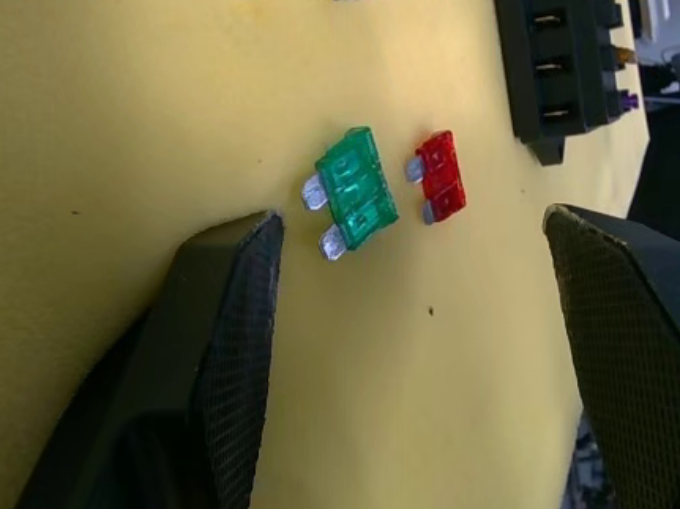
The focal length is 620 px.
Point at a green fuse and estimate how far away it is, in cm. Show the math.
Pixel: (357, 188)
Endpoints: (330, 148), (364, 241)
Size in the image = √((364 − 330)² + (241 − 148)²) = 99 px
Real size ≈ 1.7 cm
Distance = focal length × real size ÷ size in the image = 620 × 1.7 ÷ 99 = 10.6 cm
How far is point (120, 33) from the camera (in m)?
0.073
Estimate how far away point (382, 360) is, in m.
0.112
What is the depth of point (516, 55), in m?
0.194
